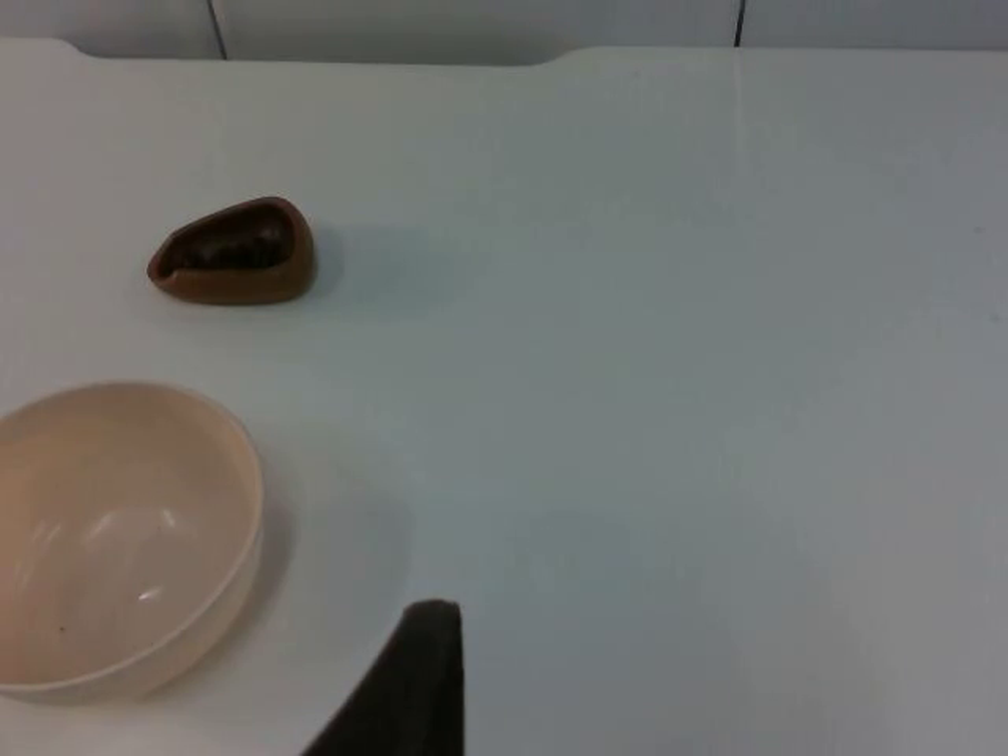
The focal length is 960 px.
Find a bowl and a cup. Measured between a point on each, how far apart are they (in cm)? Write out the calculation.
Bowl: pixel (118, 536), depth ≈ 46.1 cm
Cup: pixel (233, 254), depth ≈ 56.8 cm
Gap in the image plane ≈ 15.4 cm
Depth gap = 56.8 − 46.1 = 10.7 cm
Total distance = √(gap in the image plane² + depth gap²) = √(15.4² + 10.7²) = 18.8 cm
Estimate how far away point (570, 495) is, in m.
0.467
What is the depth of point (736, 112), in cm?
67.4
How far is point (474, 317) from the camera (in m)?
0.551
